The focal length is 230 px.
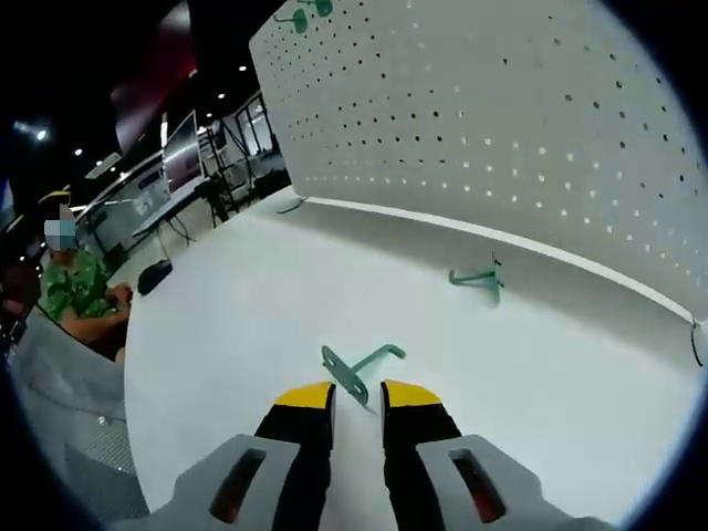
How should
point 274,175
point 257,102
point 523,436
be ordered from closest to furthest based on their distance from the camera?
1. point 523,436
2. point 274,175
3. point 257,102

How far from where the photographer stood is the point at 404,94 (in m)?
0.182

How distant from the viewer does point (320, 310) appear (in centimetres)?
19.3

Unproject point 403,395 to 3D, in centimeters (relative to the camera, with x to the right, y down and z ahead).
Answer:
(2.0, 5.3, 9.0)

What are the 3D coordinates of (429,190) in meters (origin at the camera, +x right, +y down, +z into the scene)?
(0.080, -0.093, 0.242)

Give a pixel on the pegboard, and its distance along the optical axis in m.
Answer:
[498,133], 0.148 m

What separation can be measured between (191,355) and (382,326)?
187 mm

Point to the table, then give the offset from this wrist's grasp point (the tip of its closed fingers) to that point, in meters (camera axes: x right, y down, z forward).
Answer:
(221, 332), offset (-0.145, 0.002, 0.070)

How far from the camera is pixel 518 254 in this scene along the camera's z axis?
0.612 ft

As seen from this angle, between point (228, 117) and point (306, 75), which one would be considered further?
point (228, 117)

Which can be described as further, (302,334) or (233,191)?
(233,191)

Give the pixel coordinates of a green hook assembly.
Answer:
(354, 371)

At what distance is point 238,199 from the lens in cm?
396.9

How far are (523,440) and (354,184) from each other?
33.8cm

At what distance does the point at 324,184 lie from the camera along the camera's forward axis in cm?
36.6

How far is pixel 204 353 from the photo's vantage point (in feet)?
0.586

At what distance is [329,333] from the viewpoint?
171 mm

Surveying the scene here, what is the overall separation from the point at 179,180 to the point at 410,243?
85.5cm

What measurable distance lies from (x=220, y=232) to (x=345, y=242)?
0.343 metres

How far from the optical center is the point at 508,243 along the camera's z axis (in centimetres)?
20.1
